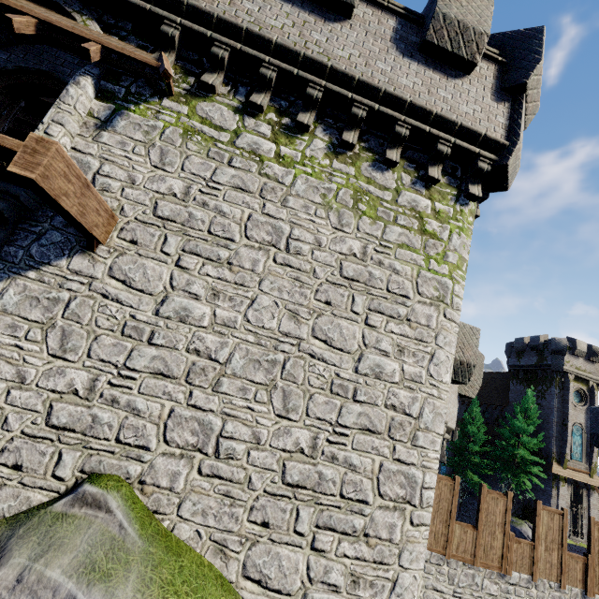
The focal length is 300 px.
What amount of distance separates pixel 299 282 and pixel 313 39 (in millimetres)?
5197

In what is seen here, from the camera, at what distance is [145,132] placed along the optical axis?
18.3 ft

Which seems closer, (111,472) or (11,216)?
(111,472)

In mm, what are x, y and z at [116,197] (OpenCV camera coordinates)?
(-3169, -1759, 5188)

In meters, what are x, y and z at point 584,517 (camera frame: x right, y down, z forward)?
(28.84, 22.02, 30.31)

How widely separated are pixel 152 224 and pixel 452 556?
11.8m

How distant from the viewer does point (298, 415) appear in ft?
16.2

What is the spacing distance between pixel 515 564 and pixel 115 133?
1526 cm

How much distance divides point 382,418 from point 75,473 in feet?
15.4

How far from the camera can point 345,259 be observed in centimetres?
577

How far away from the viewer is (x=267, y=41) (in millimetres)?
6008

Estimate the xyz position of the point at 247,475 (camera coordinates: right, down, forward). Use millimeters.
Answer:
(-795, 2699, 4582)

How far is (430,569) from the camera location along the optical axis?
338 inches

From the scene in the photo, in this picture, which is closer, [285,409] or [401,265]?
[285,409]

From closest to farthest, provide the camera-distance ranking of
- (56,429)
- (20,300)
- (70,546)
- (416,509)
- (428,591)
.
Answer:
(70,546) → (56,429) → (20,300) → (416,509) → (428,591)

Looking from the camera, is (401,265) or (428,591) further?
(428,591)

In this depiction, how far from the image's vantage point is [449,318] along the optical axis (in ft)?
19.5

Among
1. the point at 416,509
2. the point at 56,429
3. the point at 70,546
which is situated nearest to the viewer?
the point at 70,546

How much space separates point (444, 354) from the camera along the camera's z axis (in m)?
5.75

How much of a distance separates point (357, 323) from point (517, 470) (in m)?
35.3

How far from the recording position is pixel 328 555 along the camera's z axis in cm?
454

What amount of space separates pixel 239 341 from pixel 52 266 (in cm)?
315

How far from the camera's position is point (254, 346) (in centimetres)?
505
